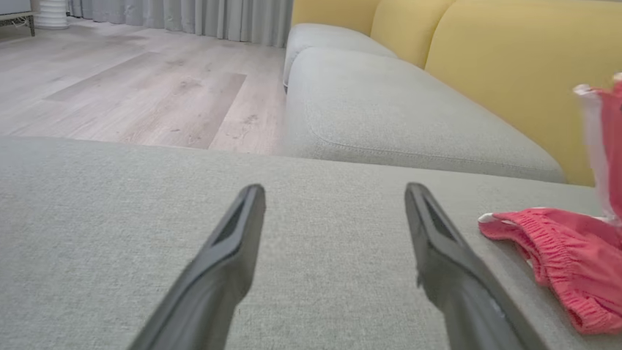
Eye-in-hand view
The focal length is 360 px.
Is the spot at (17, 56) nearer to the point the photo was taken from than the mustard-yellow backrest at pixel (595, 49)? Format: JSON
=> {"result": false}
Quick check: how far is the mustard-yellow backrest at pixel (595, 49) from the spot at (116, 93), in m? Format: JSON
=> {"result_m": 1.799}
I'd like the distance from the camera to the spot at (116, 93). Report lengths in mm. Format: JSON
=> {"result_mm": 1687}
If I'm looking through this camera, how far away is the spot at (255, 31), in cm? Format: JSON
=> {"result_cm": 352.2}
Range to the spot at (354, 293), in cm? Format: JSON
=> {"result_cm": 24.8}
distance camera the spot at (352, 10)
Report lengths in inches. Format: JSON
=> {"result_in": 104.1}
